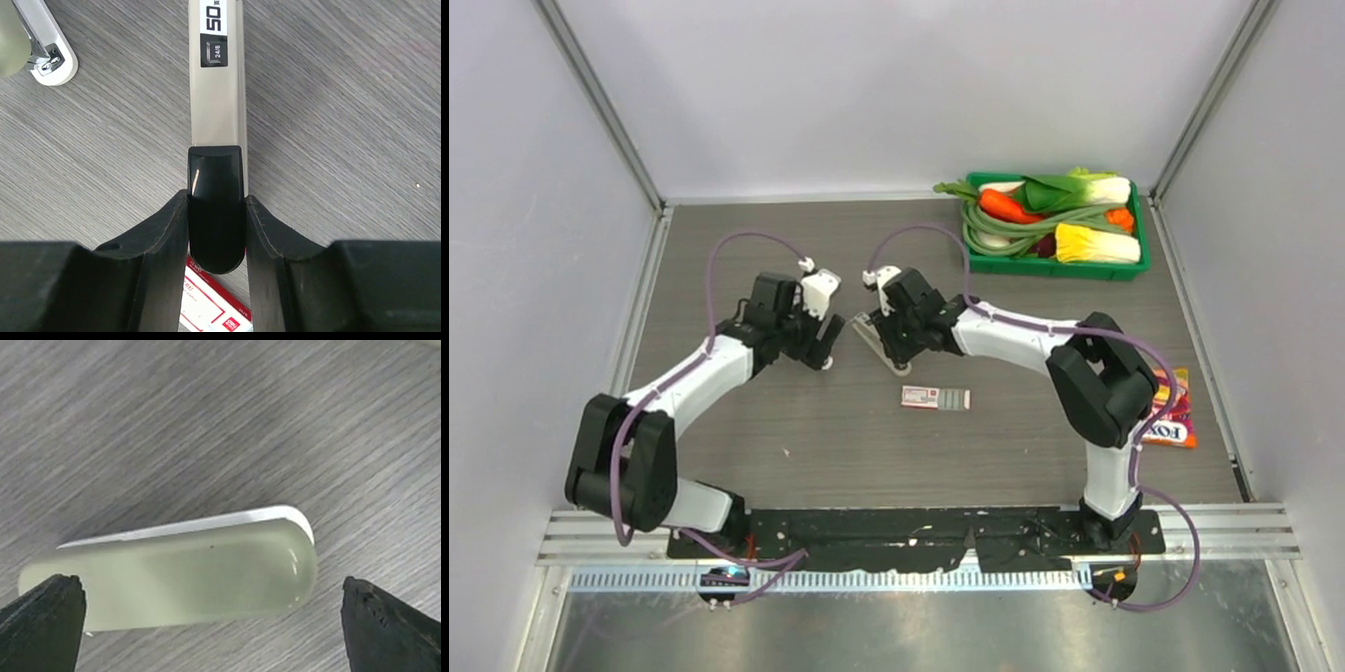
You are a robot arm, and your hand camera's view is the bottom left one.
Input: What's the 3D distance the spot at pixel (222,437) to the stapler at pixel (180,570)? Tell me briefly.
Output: Straight line: 6.5 centimetres.
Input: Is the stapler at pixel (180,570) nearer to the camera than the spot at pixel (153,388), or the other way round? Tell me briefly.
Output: The nearer one is the stapler at pixel (180,570).
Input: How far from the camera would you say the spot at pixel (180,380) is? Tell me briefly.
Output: The spot at pixel (180,380) sits about 21.0 centimetres away.
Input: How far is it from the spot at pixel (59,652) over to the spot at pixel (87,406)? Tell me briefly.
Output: Straight line: 11.6 centimetres.
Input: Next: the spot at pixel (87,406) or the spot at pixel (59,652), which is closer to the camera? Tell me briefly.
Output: The spot at pixel (59,652) is nearer.
